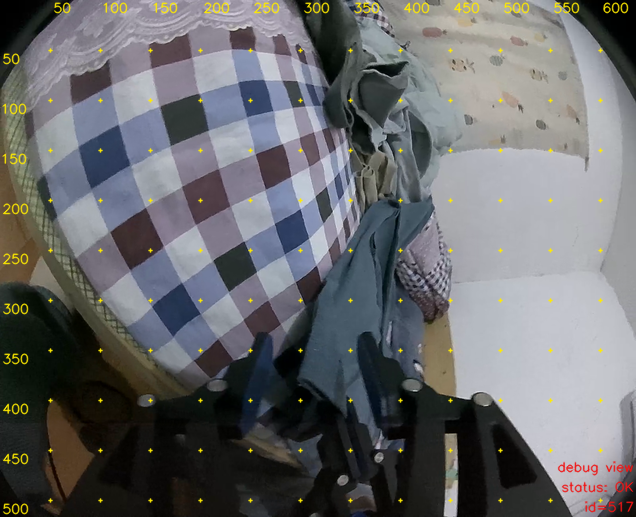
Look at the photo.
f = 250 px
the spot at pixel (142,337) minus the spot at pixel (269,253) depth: -0.049 metres
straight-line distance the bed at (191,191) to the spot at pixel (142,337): 0.090 metres
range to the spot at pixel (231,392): 0.079 metres
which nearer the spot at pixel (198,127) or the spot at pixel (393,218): The spot at pixel (198,127)
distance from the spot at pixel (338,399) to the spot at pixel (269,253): 0.106 metres
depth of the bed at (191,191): 0.118 metres
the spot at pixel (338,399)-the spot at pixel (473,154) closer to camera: The spot at pixel (338,399)
